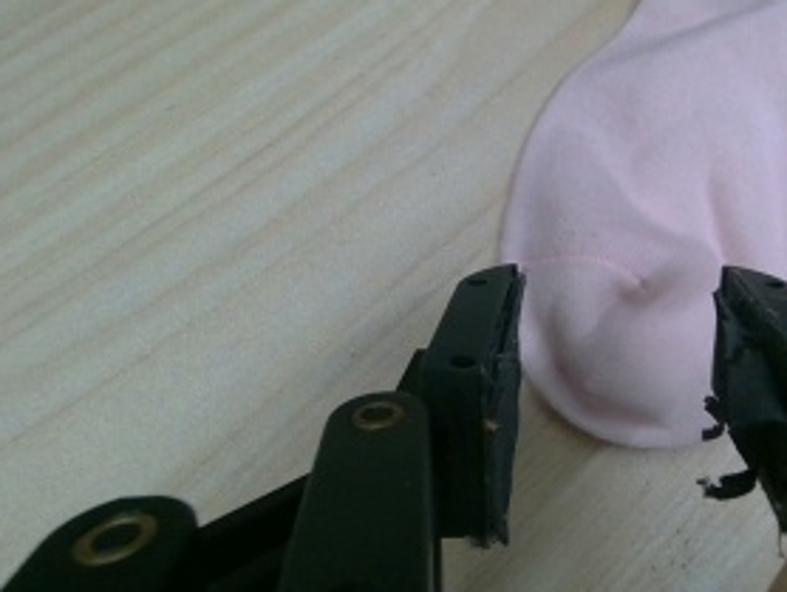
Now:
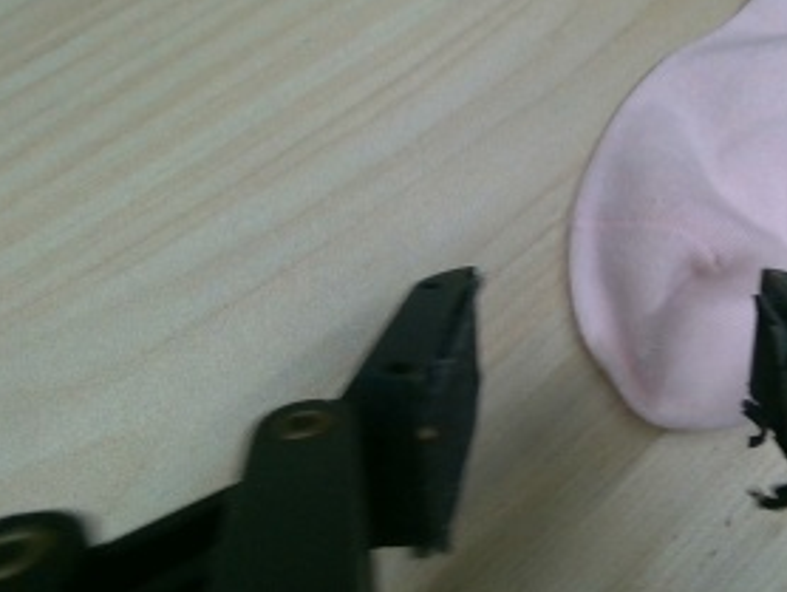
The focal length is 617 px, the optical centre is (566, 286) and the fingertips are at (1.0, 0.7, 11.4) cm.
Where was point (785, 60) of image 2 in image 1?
[682, 61]
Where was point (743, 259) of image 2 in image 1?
[668, 277]
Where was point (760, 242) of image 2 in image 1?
[682, 255]
